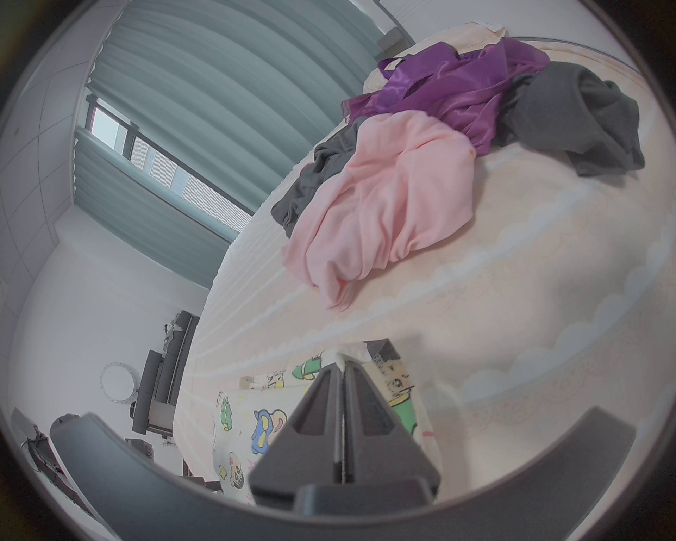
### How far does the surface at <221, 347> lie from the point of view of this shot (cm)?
40.1 centimeters.

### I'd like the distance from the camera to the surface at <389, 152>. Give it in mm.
142 millimeters.

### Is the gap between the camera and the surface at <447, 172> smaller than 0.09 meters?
No.

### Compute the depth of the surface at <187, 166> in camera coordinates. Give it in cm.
121.5 centimeters.

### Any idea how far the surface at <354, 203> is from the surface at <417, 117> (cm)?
10.3 centimeters.

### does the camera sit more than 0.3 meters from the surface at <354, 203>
No.

